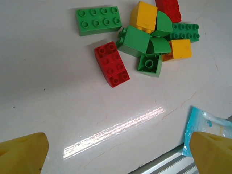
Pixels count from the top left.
The green brick at (98, 20) sits 8.1 inches from the camera.
The end effector points straight at the red brick at (111, 64) after shifting 0.3 inches to the left and 0.4 inches up.
Along the gripper's pointing direction, the red brick at (111, 64) lies ahead of the fingertips by 5.3 inches.
Along its own axes, the gripper should go toward the green brick at (98, 20) by 1.1 inches to the left and 2.7 inches up.
